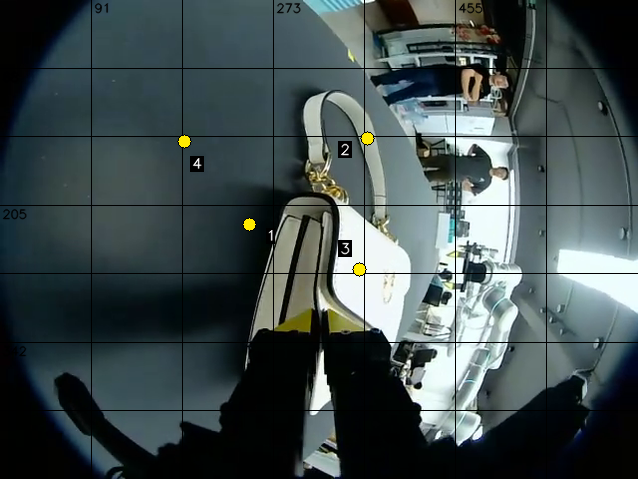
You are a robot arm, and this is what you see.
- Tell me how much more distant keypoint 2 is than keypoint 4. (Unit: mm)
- 142 mm
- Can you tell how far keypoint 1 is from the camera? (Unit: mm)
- 123 mm
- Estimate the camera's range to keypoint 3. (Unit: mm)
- 142 mm
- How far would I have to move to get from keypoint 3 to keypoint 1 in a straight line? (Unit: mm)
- 78 mm
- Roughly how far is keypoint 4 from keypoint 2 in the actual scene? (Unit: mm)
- 199 mm
